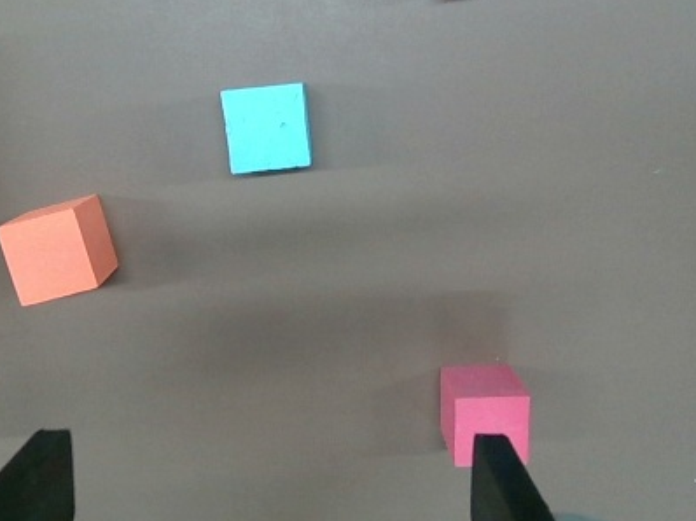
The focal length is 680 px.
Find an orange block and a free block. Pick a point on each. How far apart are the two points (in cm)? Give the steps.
Orange block: at (58, 247), depth: about 49.2 cm
Free block: at (485, 399), depth: about 52.3 cm
Gap across the image: about 34.0 cm
Depth gap = 52.3 - 49.2 = 3.1 cm
Distance = sqrt(gap across the image^2 + depth gap^2) = sqrt(34.0^2 + 3.1^2) = 34.1 cm
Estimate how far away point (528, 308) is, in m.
0.572
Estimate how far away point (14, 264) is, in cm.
49.2
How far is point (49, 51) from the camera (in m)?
0.528
